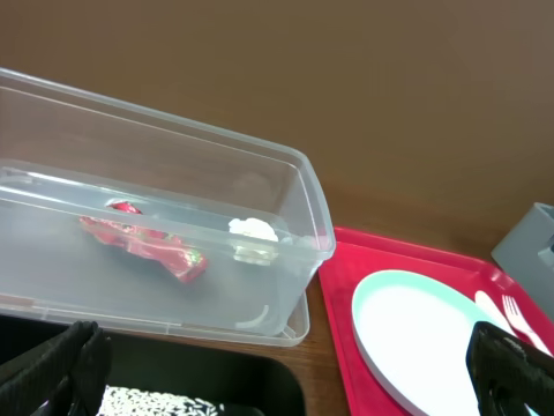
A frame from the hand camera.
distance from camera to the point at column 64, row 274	251 millimeters
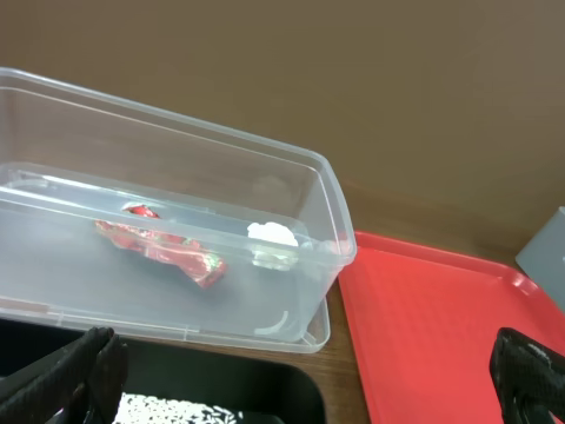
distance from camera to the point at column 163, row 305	273 millimeters
